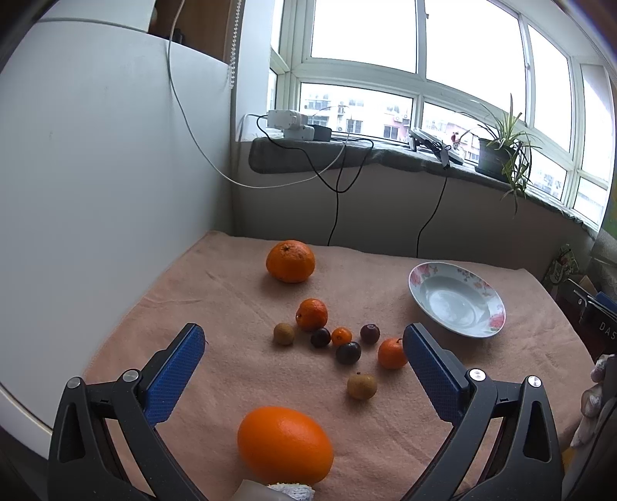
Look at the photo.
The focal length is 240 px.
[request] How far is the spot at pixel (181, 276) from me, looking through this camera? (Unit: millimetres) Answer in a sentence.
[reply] Seen from the camera, the spot at pixel (181, 276) lies at a depth of 346 mm.
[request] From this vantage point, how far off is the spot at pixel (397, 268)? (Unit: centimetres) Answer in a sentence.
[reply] The z-distance from the camera to the spot at pixel (397, 268) is 41.2 cm.
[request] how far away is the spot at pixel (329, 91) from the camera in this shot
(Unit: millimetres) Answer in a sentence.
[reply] The camera sees the spot at pixel (329, 91) at a depth of 1067 mm.
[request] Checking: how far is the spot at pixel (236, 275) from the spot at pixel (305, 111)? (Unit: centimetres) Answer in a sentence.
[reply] The actual distance between the spot at pixel (236, 275) and the spot at pixel (305, 111) is close to 114.7 cm.
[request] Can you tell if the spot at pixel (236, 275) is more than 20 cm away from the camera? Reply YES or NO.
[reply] YES
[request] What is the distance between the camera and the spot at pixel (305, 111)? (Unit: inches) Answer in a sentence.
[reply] The spot at pixel (305, 111) lies at roughly 45.0 in from the camera.
